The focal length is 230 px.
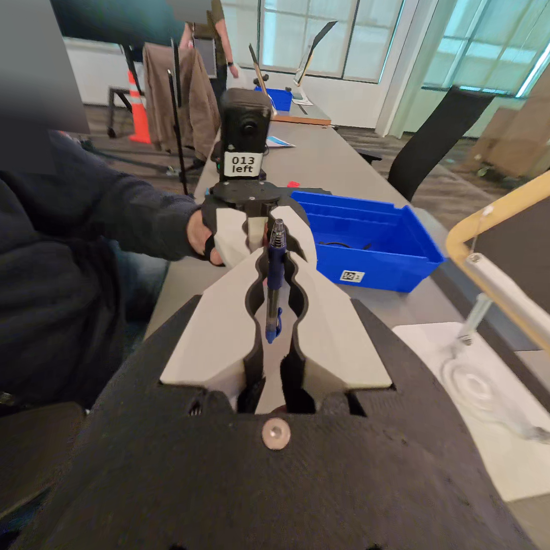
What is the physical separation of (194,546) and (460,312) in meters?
0.565

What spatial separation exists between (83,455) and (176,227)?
0.320 m

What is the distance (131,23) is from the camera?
2543 mm

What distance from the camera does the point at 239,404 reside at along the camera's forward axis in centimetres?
30.1

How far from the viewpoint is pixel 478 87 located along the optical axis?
4293 mm

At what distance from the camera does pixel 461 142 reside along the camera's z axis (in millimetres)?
4538

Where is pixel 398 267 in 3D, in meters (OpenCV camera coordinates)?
(0.230, -0.013, 0.428)

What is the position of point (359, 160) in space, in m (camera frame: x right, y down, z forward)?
(0.419, -0.570, 1.149)

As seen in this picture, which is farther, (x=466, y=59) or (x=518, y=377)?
(x=466, y=59)

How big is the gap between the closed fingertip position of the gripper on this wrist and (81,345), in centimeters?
33.1

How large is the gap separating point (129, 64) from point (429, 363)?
4088mm

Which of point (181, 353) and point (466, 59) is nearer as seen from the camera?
point (181, 353)

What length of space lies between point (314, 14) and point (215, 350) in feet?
18.211

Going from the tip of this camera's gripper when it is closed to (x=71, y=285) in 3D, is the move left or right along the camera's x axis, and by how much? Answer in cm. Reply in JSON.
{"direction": "left", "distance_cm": 27.1}

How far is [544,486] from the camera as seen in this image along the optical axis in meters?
0.264

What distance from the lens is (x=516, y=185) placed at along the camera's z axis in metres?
2.941

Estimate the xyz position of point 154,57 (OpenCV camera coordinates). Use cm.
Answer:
(-85.3, -154.0, 163.5)

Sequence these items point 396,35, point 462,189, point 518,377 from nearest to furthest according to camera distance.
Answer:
1. point 518,377
2. point 462,189
3. point 396,35

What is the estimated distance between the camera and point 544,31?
3.810m

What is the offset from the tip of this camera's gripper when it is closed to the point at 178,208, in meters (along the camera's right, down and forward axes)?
(-0.142, -0.084, 0.188)

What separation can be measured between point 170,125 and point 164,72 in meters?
0.336

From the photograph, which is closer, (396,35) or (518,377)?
(518,377)

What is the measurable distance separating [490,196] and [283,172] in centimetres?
322.0

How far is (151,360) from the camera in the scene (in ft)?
0.225

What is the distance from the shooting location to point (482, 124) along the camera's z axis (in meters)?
4.290

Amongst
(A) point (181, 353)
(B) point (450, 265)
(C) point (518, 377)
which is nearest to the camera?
(A) point (181, 353)

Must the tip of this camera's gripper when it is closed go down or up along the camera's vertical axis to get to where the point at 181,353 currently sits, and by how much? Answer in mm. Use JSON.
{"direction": "down", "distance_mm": 39}
